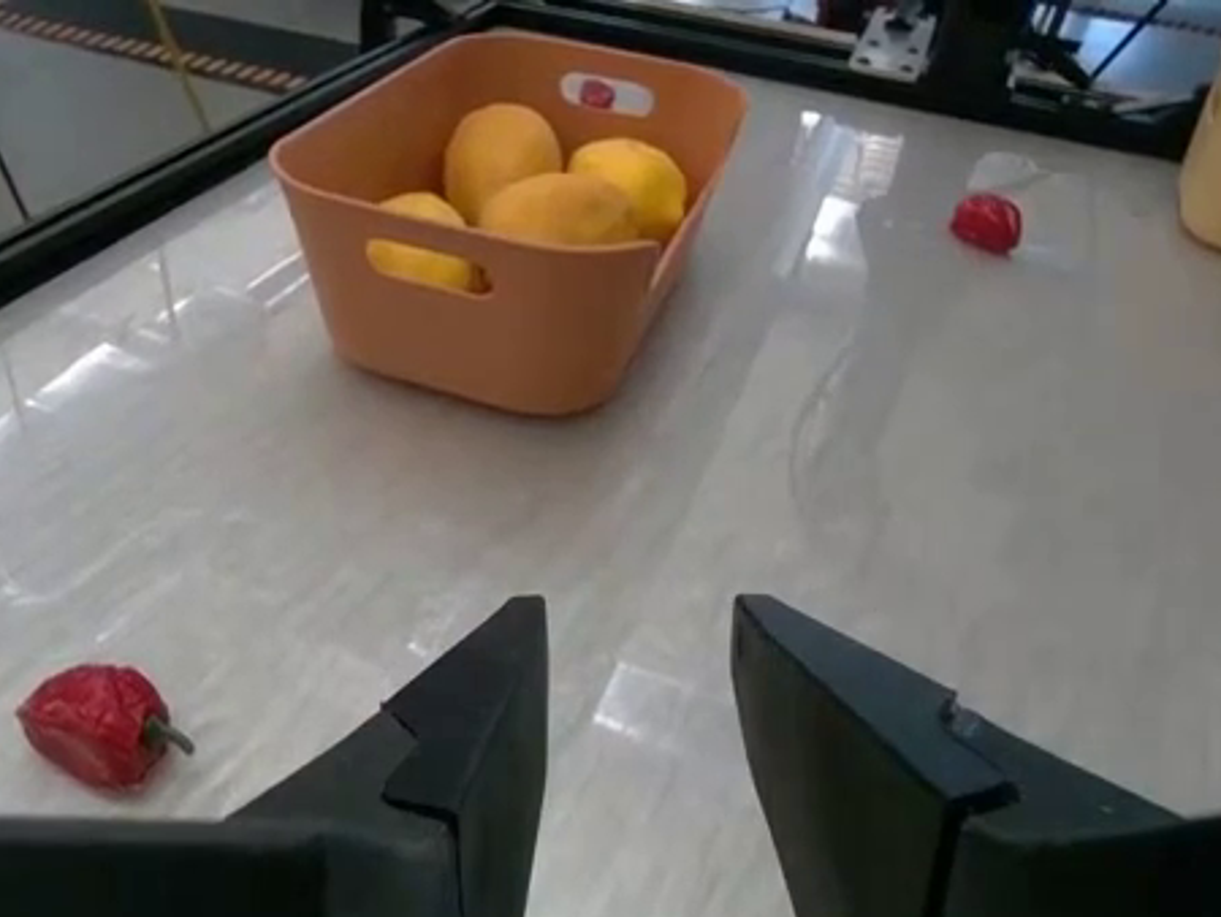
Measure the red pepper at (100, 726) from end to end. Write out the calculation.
Physical span ≈ 3.6 cm
Edges: (62, 671), (141, 784)
Span in pixels = √((141 - 62)² + (784 - 671)²) = 138 px
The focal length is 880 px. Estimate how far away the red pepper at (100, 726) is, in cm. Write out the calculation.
Depth = focal length × physical span / span in pixels = 880 × 3.6 / 138 = 23.0 cm
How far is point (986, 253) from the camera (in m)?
0.48
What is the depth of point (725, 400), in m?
0.36
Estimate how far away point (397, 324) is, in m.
0.33
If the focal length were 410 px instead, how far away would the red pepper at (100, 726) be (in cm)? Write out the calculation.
Depth = focal length × physical span / span in pixels = 410 × 3.6 / 138 = 10.7 cm
